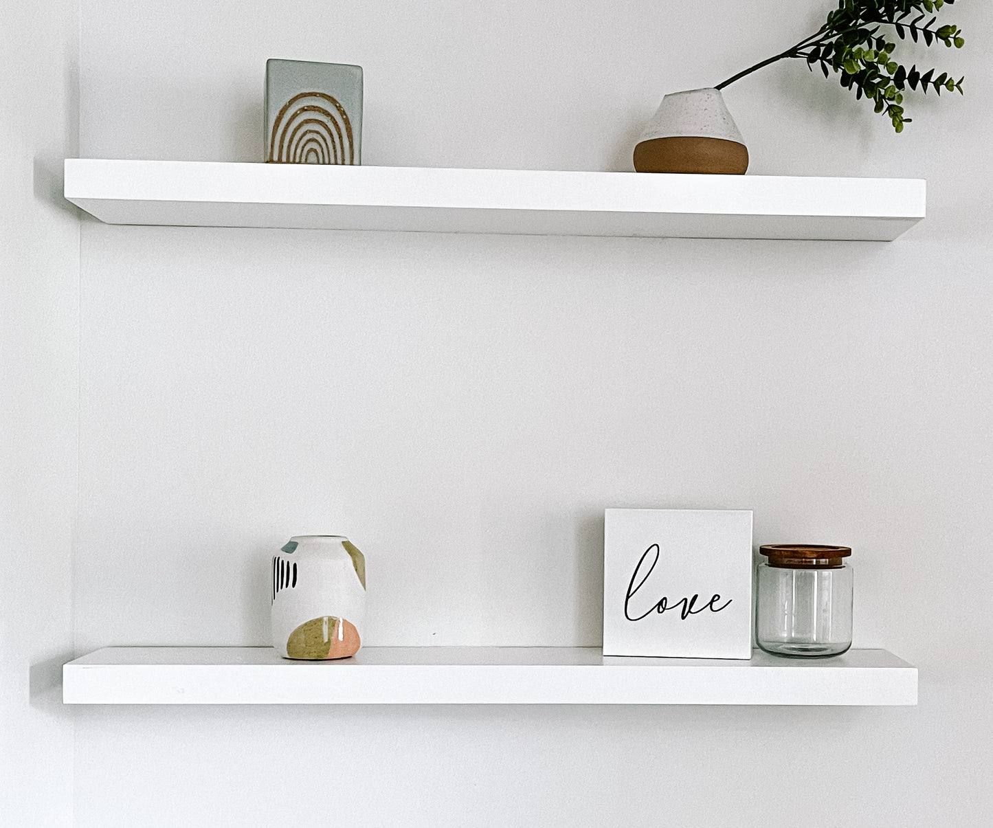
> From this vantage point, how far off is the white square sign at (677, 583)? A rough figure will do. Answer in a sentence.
I'd say 2.1 m.
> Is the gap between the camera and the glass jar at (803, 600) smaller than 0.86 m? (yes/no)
No
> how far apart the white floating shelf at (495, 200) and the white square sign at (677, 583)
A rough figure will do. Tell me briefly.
~0.6 m
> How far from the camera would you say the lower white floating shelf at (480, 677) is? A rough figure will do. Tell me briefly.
Somewhere near 2.0 m.
